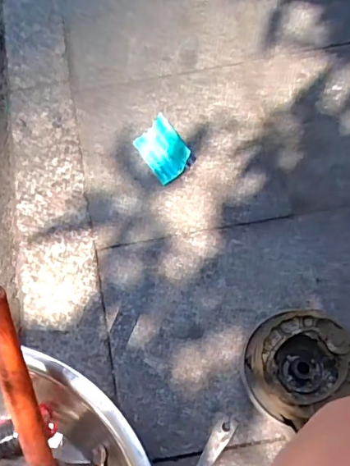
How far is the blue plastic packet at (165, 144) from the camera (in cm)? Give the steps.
Edges: (147, 128), (181, 174)
Physical span ≈ 9.0 cm
Span in pixels = sqrt((181 - 147)^2 + (174 - 128)^2) = 57 px
Focal length ≈ 480 px
Distance from the camera = focal length * physical span / span in pixels = 480 * 9.0 / 57 = 75.8 cm
